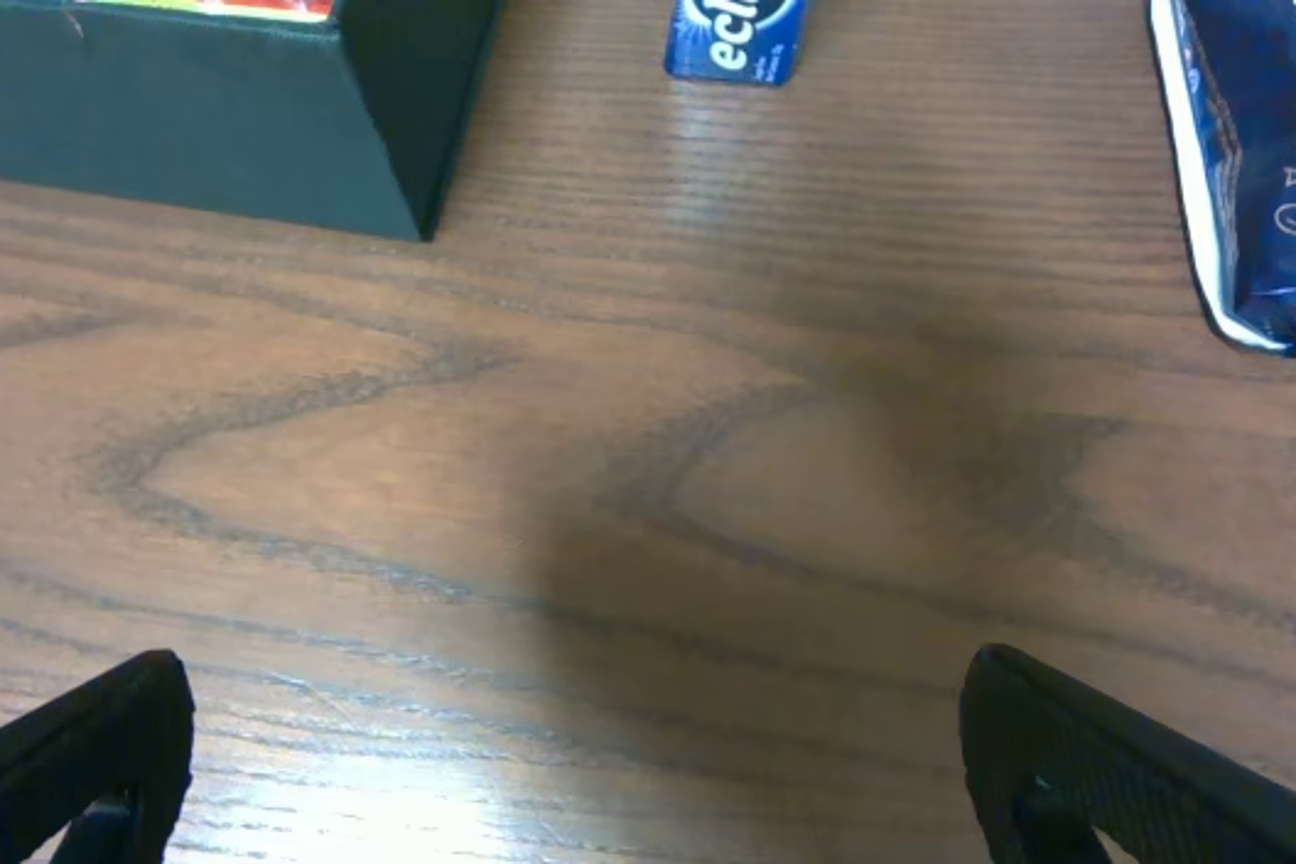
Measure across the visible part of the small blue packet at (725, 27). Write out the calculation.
Physical span ≈ 3.6 cm
Endpoints: (673, 23), (801, 34)
Span in the image = sqrt((801 - 673)^2 + (34 - 23)^2) = 128 px
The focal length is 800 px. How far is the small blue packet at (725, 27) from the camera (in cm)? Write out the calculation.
Depth = focal length * physical span / span in the image = 800 * 3.6 / 128 = 22.5 cm
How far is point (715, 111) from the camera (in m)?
0.24
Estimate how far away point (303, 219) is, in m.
0.23
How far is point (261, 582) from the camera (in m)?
0.20
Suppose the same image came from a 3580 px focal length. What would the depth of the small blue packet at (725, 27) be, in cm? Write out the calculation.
Depth = focal length * physical span / span in the image = 3580 * 3.6 / 128 = 100.7 cm
